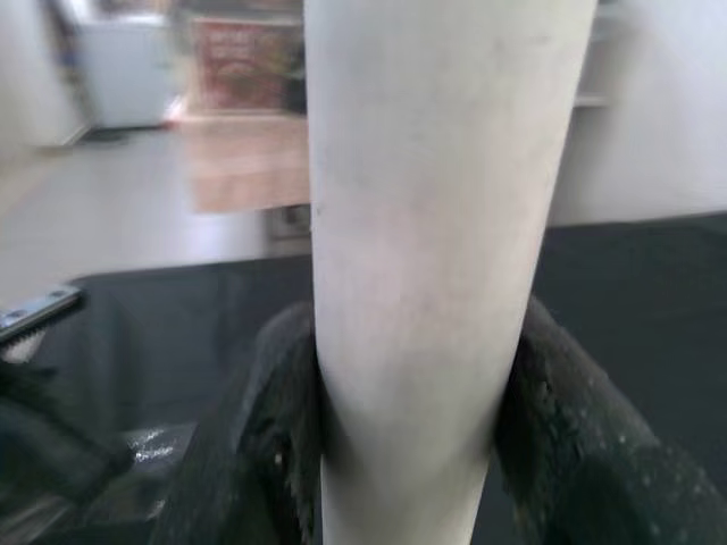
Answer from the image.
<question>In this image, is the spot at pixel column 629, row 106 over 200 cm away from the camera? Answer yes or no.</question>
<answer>No</answer>
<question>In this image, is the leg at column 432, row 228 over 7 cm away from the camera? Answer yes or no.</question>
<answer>No</answer>
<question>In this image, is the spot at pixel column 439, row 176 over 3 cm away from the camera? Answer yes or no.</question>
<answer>Yes</answer>
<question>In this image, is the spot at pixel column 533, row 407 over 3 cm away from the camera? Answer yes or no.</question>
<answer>Yes</answer>
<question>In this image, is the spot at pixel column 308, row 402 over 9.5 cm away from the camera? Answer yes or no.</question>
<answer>No</answer>
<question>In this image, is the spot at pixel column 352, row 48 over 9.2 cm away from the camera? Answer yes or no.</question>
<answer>No</answer>
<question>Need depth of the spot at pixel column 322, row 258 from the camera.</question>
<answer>Approximately 6.8 cm</answer>
